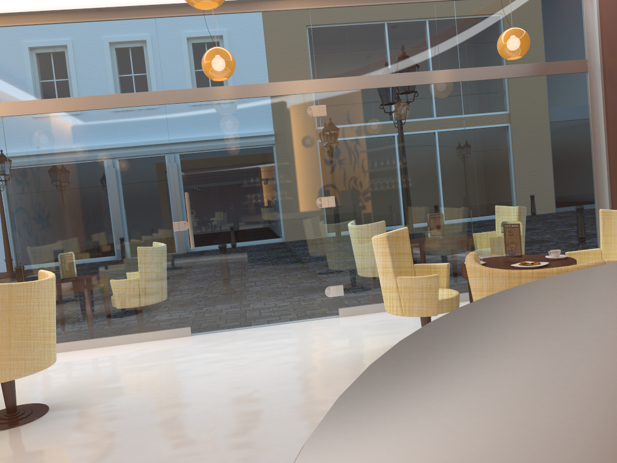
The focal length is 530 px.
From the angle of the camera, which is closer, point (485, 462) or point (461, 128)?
point (485, 462)

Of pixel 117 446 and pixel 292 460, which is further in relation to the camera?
pixel 117 446

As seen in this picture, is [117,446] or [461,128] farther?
[461,128]

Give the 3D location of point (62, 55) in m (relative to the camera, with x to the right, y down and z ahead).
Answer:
(-2.53, -1.82, 5.51)

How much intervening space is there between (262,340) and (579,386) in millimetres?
4813

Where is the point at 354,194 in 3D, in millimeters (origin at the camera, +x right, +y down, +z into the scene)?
(513, -413, 5952)

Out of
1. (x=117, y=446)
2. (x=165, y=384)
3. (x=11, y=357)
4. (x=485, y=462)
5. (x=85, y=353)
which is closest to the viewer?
(x=485, y=462)

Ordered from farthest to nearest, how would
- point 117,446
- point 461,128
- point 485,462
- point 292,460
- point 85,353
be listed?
point 461,128, point 85,353, point 117,446, point 292,460, point 485,462

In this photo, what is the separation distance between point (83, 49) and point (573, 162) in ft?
18.3

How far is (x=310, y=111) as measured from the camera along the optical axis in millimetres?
5839

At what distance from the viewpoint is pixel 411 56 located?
19.5 ft

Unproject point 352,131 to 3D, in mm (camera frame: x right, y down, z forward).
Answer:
(483, -1110, 5912)

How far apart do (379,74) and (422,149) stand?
97 cm

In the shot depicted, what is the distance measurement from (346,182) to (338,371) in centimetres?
242

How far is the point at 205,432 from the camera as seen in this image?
328 centimetres

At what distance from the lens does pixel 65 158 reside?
5560mm

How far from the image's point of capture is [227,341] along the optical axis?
17.8 feet

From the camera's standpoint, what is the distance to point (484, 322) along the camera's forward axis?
1019mm

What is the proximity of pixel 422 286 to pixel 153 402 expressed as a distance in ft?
7.18

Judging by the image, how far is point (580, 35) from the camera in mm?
6176

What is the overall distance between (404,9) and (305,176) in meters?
2.15

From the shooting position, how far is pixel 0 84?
17.9 ft

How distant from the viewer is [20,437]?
3483mm
